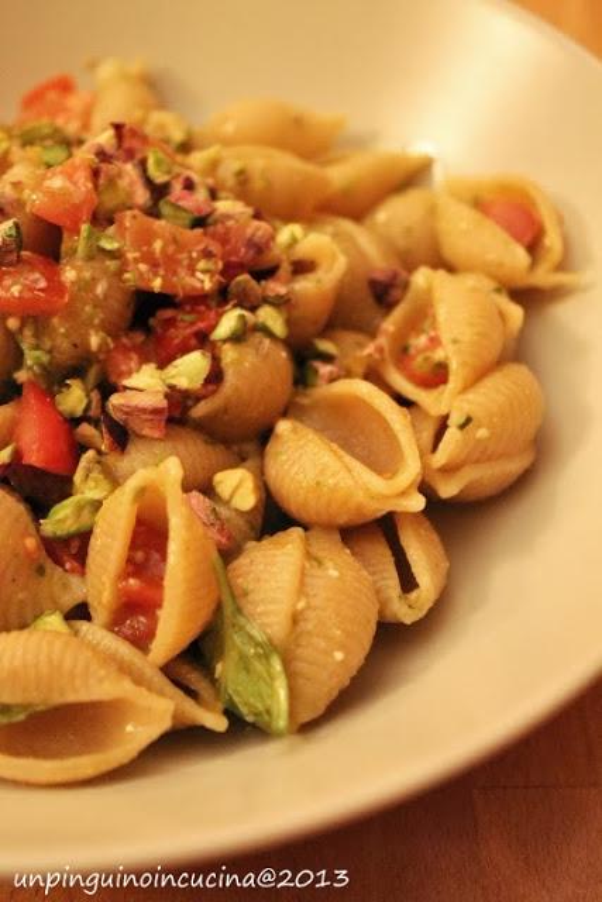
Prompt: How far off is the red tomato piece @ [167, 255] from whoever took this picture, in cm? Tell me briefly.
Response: Along the camera's viewing axis, the red tomato piece @ [167, 255] is 27.8 cm out.

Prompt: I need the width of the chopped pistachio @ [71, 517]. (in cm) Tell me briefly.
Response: The chopped pistachio @ [71, 517] is roughly 0.6 cm across.

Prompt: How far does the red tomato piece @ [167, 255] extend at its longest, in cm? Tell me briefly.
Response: The actual length of the red tomato piece @ [167, 255] is close to 2.0 cm.

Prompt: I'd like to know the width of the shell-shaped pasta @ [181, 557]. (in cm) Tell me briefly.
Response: To fit around the shell-shaped pasta @ [181, 557], the fingers should spread 2.1 cm.

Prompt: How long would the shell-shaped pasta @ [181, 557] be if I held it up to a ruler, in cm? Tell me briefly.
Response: The true length of the shell-shaped pasta @ [181, 557], not its pixel size, is 3.0 cm.

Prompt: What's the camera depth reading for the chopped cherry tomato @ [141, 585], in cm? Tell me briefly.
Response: Relative to the camera, the chopped cherry tomato @ [141, 585] sits at a depth of 25.4 cm.

